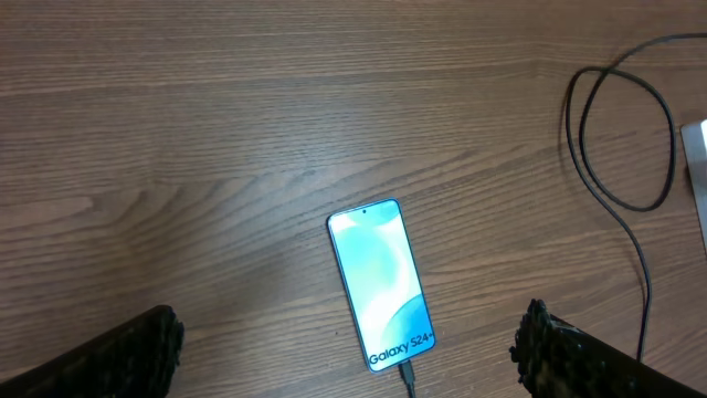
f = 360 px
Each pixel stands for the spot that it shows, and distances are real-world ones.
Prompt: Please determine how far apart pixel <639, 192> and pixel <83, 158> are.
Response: about 636 mm

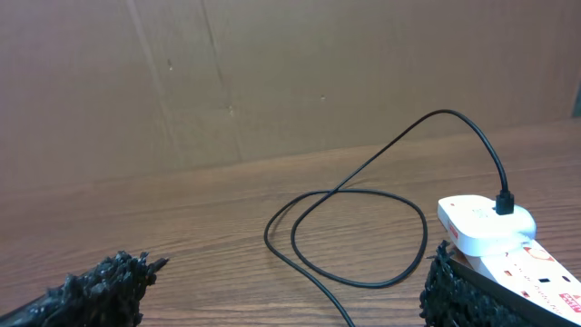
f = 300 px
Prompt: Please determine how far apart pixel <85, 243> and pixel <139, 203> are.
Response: about 117 mm

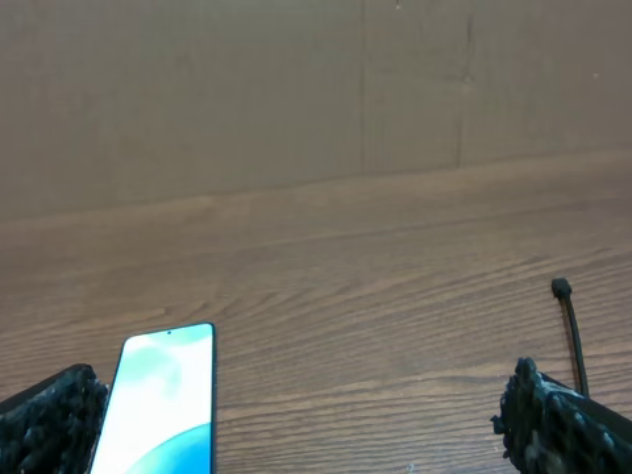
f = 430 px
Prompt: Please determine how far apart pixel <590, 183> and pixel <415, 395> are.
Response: about 438 mm

